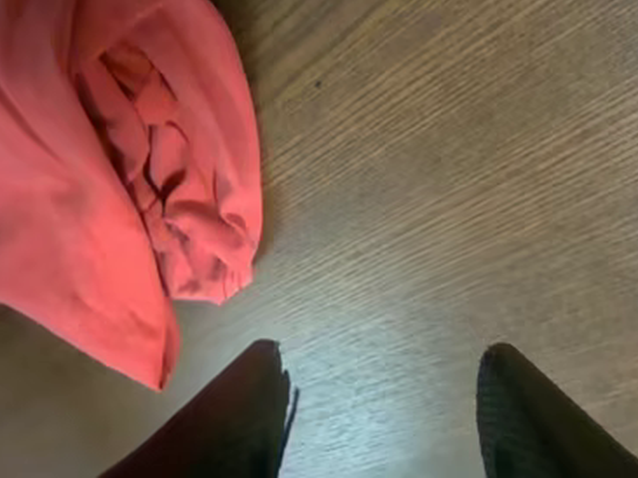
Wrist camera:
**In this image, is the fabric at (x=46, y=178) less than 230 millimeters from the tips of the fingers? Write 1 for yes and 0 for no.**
1

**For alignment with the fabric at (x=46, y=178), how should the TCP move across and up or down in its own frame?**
left by 126 millimeters; down by 22 millimeters

